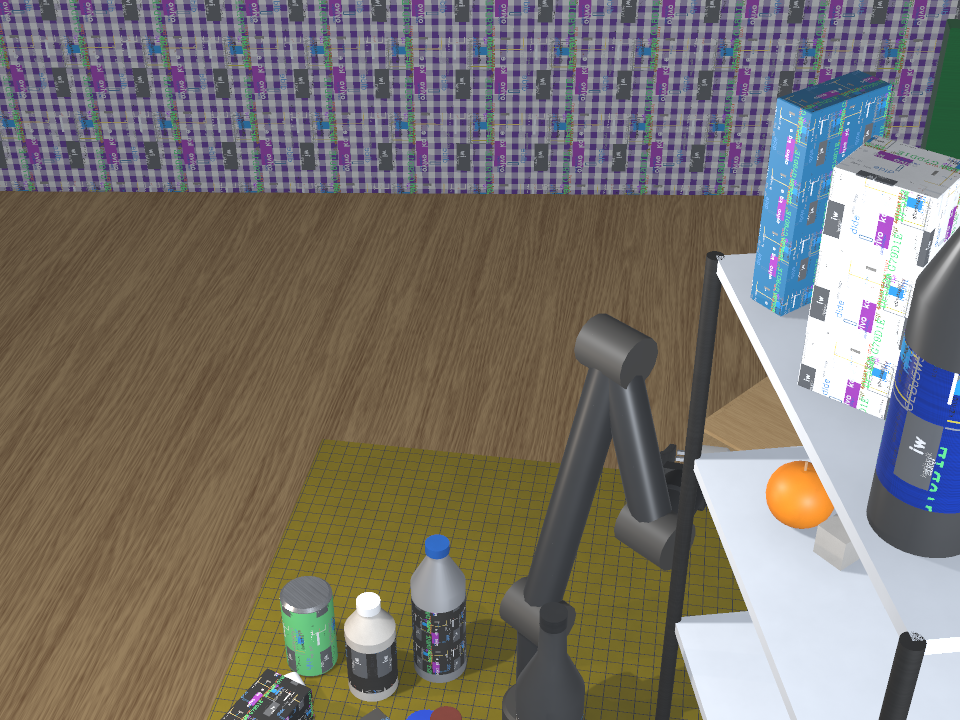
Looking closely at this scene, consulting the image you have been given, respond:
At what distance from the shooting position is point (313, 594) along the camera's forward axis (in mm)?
1705

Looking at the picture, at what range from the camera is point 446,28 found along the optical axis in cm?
430.3

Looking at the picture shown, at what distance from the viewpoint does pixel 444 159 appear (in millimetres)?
4568

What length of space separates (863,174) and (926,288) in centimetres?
15.2

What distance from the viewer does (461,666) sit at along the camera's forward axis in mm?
1749

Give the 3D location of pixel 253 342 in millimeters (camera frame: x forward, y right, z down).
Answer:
(3908, -651, -50)

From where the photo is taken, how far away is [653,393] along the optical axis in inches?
145.91

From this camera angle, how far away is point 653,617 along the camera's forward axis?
6.034 feet

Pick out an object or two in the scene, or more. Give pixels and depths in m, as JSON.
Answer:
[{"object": "box", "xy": [804, 179], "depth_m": 1.079}, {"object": "bottle", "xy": [438, 614], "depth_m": 1.674}]

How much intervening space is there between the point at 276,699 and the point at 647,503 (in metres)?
0.52

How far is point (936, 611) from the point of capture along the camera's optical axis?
2.861ft

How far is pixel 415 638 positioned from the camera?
5.653 ft

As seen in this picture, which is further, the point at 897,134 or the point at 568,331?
the point at 897,134

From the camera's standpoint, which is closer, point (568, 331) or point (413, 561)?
point (413, 561)

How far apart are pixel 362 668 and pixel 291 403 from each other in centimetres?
203.3

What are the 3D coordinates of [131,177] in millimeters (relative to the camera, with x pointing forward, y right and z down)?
(4622, -1184, -620)

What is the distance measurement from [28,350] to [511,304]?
4.598ft

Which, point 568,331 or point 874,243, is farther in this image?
point 568,331
